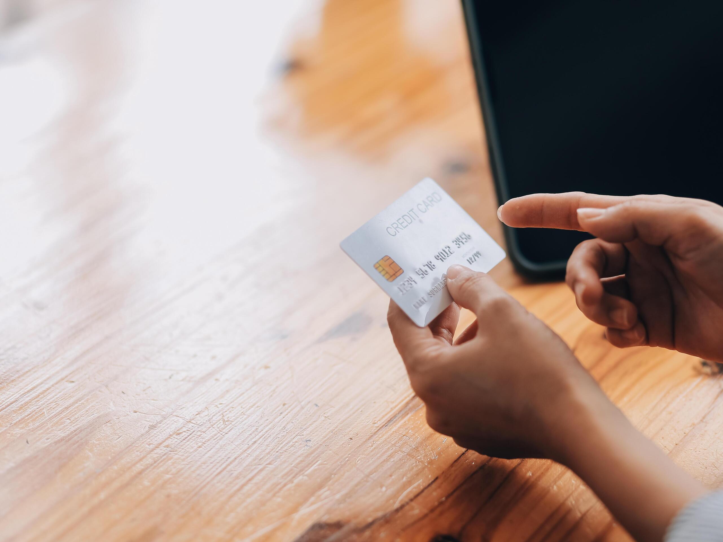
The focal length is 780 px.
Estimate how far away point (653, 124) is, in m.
0.448
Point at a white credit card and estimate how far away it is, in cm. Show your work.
Pixel: (421, 249)
Edges: (358, 264), (486, 233)
Apparent span = √((486 − 358)² + (264 − 233)²) = 132 px
True span ≈ 6.4 cm
Depth = focal length × true span / apparent span = 780 × 6.4 / 132 = 37.8 cm
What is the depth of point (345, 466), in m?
0.367
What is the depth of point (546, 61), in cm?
45.2
